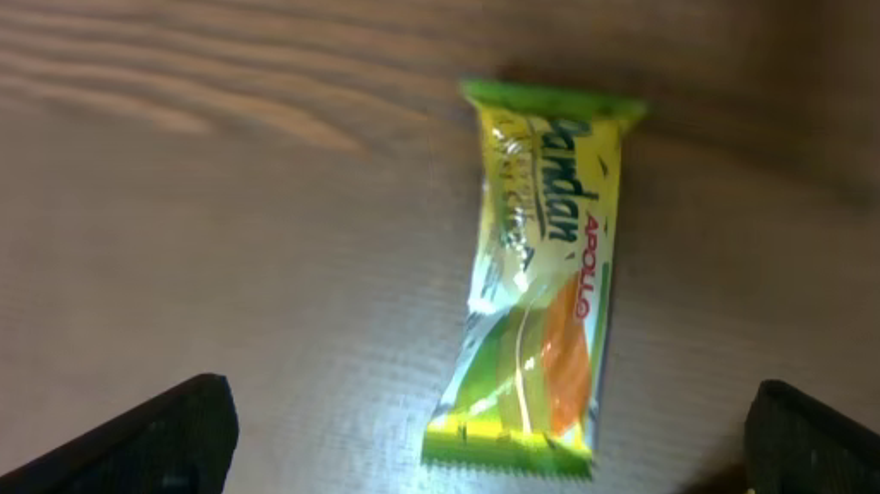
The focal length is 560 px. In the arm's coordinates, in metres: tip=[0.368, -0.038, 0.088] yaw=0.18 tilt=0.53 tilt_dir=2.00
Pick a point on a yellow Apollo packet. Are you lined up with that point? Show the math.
Yellow Apollo packet: at (513, 417)
Going straight down, the gripper lands at: (519, 336)
Error right in the picture ≈ -0.002 m
Error up in the picture ≈ -0.025 m
Picture right, in the arm's axes = (cos(yaw), sin(yaw)) = (cos(0.18), sin(0.18)) = (0.984, 0.179)
Picture up, in the arm's axes = (-sin(yaw), cos(yaw)) = (-0.179, 0.984)
Move = error right × picture right + error up × picture up = -0.002 × (0.984, 0.179) + (-0.025) × (-0.179, 0.984) = (0.003, -0.025) m
Target = tip + move = (0.368, -0.038) + (0.003, -0.025) = (0.371, -0.063) m
Length of the move = √(0.003² + (-0.025)²) = 0.025 m
Lined up (within 0.02 m)? 0.025 ≥ 0.02, so no
